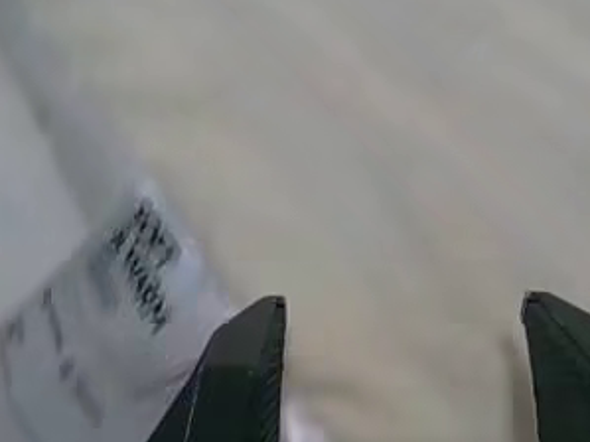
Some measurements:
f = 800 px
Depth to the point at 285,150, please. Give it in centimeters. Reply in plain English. The point at 285,150 sits 13.9 centimeters from the camera.
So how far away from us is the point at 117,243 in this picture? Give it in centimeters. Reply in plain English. The depth of the point at 117,243 is 13.9 centimeters.
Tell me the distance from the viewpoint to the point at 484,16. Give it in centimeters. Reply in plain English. The camera sees the point at 484,16 at a depth of 16.1 centimeters.
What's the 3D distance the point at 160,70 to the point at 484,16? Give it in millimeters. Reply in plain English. A string stretched from the point at 160,70 to the point at 484,16 would measure 66 millimeters.
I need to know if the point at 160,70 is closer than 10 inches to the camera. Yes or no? yes
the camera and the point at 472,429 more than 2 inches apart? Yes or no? yes
